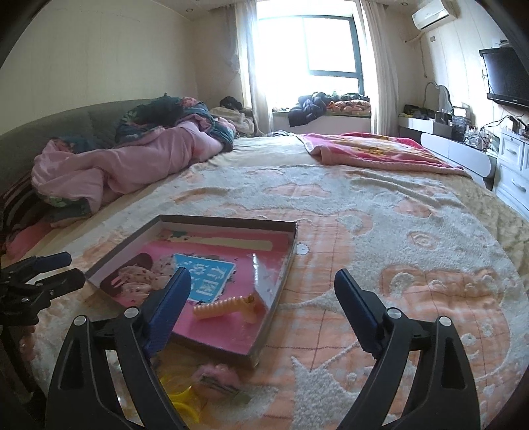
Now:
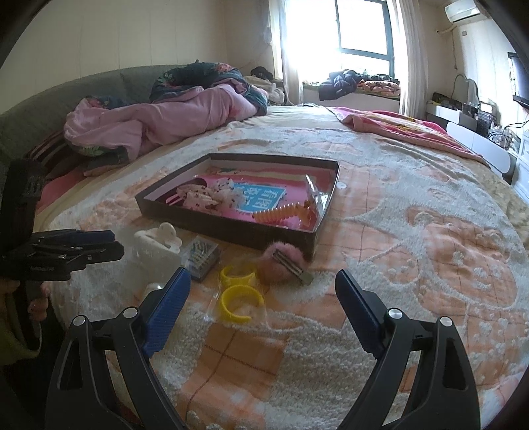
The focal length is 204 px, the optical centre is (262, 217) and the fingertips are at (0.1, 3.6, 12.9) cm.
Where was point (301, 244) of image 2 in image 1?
[237, 361]
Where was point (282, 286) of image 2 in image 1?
[220, 402]
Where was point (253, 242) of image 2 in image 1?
[191, 346]
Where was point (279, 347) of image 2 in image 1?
out of view
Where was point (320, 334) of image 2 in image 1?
out of view
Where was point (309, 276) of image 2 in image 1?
[247, 396]
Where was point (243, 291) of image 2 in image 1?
[178, 407]
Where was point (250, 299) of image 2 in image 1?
[187, 414]
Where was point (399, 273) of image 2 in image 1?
[361, 376]
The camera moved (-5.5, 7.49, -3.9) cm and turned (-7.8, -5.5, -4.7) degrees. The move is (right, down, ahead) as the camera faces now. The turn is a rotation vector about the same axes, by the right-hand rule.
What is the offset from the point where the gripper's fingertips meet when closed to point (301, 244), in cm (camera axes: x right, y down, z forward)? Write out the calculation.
Same point in image 1: (237, 361)
Lens distortion: too large to triangulate
Depth by eye ≈ 19.9 cm
Right of the camera = (x - centre x) · depth / focal length = (301 - 262) · 19.9 / 204 = 3.8 cm
Down from the camera = (y - centre y) · depth / focal length = (244 - 217) · 19.9 / 204 = 2.6 cm
From the fingertips = (right, down, depth) - fingertips = (3.8, 2.6, 19.9) - (0.1, 3.6, 12.9) = (3.7, -1.0, 7.0) cm
If I closed now, would that point be between the fingertips? no
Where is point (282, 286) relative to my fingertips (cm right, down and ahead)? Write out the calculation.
Same point in image 1: (220, 402)
Lens distortion: too large to triangulate
Depth by eye ≈ 17.7 cm
Right of the camera ≈ 1.8 cm
Down from the camera ≈ 6.3 cm
From the fingertips = (right, down, depth) - fingertips = (1.8, 6.3, 17.7) - (0.1, 3.6, 12.9) = (1.7, 2.7, 4.8) cm
If I closed now, would that point be between the fingertips? no
